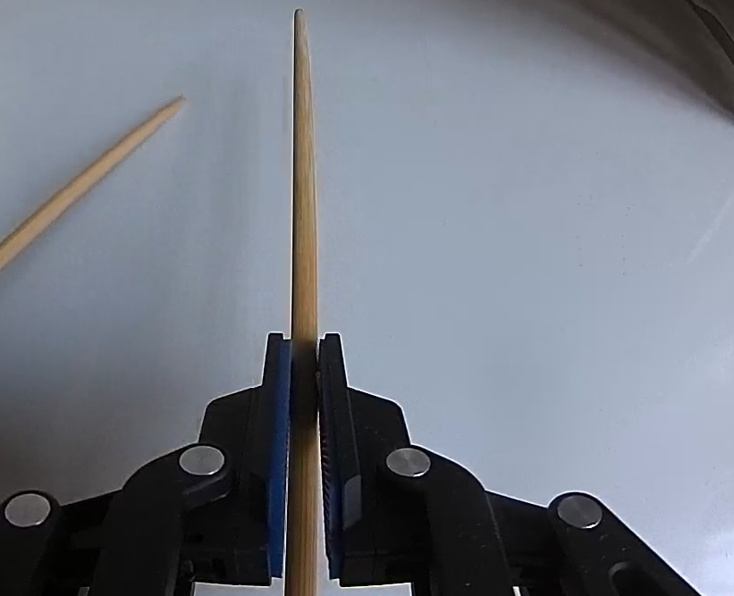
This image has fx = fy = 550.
### What's the depth of the point at x=671, y=216 in this frame? Tell me briefly.
Looks like 20.4 cm.

### I want to know how far the point at x=411, y=54 is from the camera. Tell me briefly.
Around 25.8 cm.

### Of the point at x=470, y=254 and the point at x=190, y=117, which has the smaller depth? Tell me briefly.
It's the point at x=470, y=254.

### what depth is the point at x=706, y=549 at
Tell me briefly.
I'd estimate 14.0 cm.

### The point at x=470, y=254 and the point at x=190, y=117: distance? Tell me briefly.
14.5 cm

